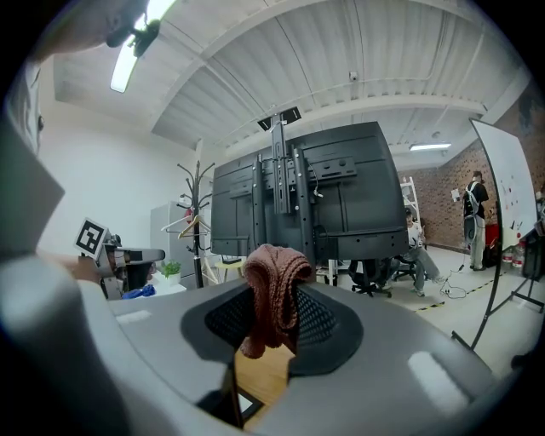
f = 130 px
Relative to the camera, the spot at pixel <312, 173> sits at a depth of 51.4 centimetres.
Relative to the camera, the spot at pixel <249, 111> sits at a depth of 159.3 centimetres.
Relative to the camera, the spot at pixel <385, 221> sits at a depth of 44.2 centimetres.
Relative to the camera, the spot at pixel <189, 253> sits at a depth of 126.0 centimetres.
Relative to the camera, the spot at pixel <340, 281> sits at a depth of 214.7 centimetres.
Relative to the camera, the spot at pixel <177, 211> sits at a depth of 121.6 centimetres.
